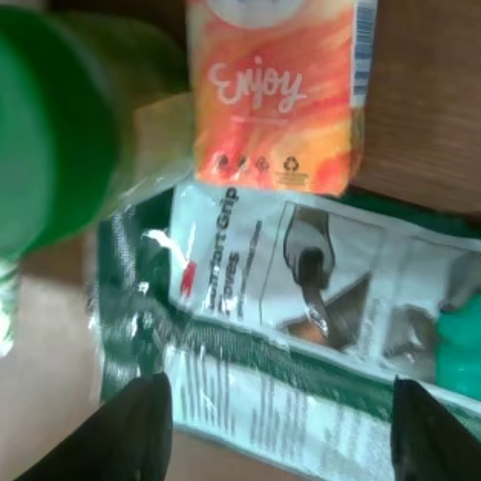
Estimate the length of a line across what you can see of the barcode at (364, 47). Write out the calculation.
Physical size ≈ 2.6 cm
Edges: (362, 96), (366, 5)
Size in pixels = √((366 − 362)² + (96 − 5)²) = 91 px
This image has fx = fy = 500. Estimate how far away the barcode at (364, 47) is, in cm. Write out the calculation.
Distance from the camera = focal length × physical size / size in pixels = 500 × 2.6 / 91 = 14.3 cm
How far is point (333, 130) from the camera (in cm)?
15.2
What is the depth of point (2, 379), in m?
0.295
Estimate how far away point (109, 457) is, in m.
0.069
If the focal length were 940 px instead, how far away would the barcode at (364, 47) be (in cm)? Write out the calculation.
Distance from the camera = focal length × physical size / size in pixels = 940 × 2.6 / 91 = 26.9 cm
